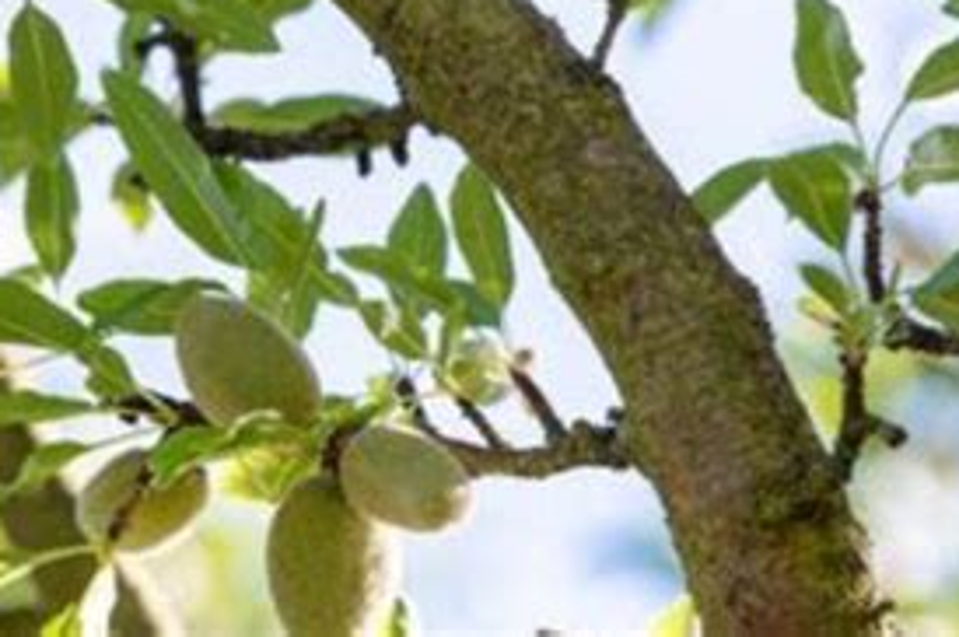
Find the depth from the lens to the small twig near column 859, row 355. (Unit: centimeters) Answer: 122.9
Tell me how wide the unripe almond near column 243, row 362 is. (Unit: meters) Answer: 0.026
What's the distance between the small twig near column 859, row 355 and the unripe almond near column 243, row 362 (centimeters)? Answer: 13.9
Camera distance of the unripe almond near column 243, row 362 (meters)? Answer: 1.239
